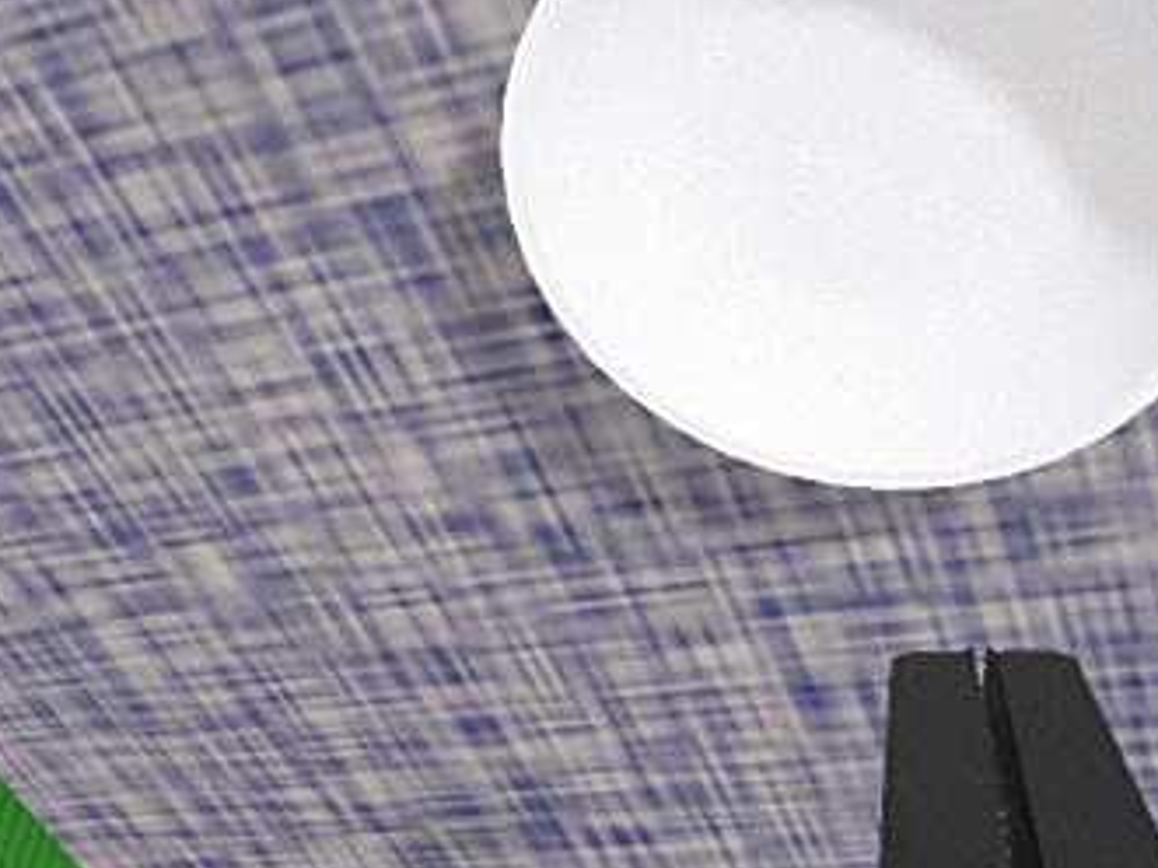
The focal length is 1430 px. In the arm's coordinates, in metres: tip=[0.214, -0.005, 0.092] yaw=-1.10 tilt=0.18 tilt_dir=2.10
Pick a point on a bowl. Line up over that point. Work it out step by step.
Bowl: pixel (879, 159)
Where the gripper would land: (1005, 138)
Gap right in the image ≈ -0.017 m
Gap up in the image ≈ -0.005 m
Image right, in the arm's axes = (cos(yaw), sin(yaw)) = (cos(-1.10), sin(-1.10)) = (0.454, -0.891)
Image up, in the arm's axes = (-sin(yaw), cos(yaw)) = (0.891, 0.454)
Move = gap right · image right + gap up · image up = -0.017 · (0.454, -0.891) + (-0.005) · (0.891, 0.454) = (-0.012, 0.013) m
Goal = tip + move = (0.214, -0.005) + (-0.012, 0.013) = (0.202, 0.008) m
Distance to move = √((-0.012)² + 0.013²) = 0.018 m
Lined up already (within 0.02 m)? 0.018 < 0.02, so yes
